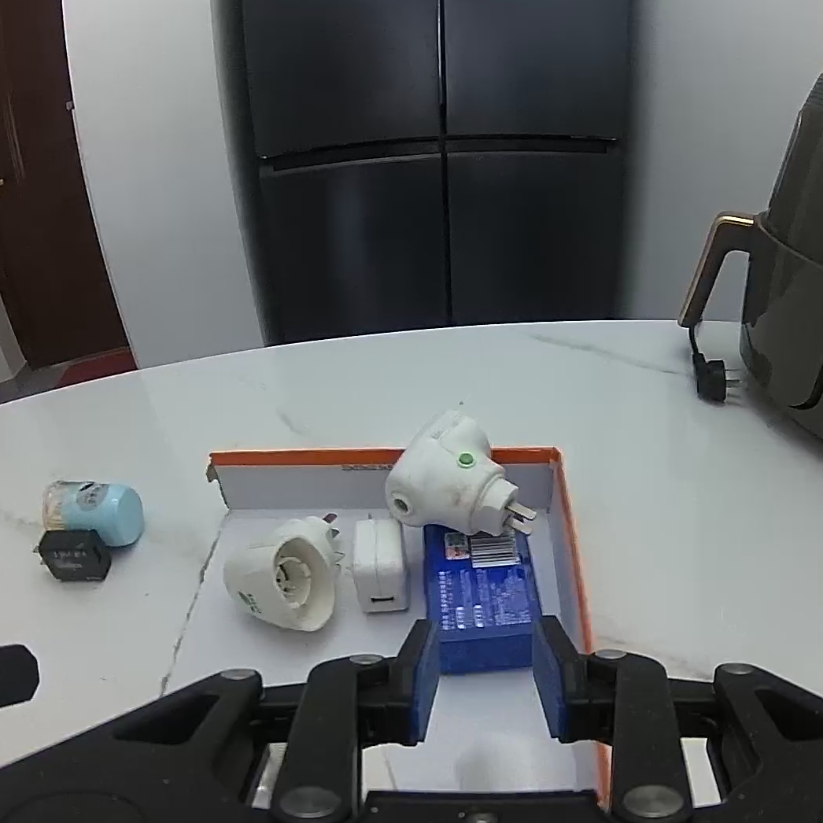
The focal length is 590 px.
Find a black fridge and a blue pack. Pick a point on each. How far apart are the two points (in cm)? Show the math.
Black fridge: at (440, 94), depth ~ 102.6 cm
Blue pack: at (479, 580), depth ~ 30.1 cm
Difference across the image ~ 88.1 cm
Depth difference = 102.6 - 30.1 = 72.5 cm
Distance = sqrt(difference across the image**2 + depth difference**2) = sqrt(88.1**2 + 72.5**2) = 114.1 cm
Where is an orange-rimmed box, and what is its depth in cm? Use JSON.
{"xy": [488, 732], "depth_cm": 27.1}
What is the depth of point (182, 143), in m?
0.954
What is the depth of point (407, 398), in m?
0.492
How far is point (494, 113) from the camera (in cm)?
107.3
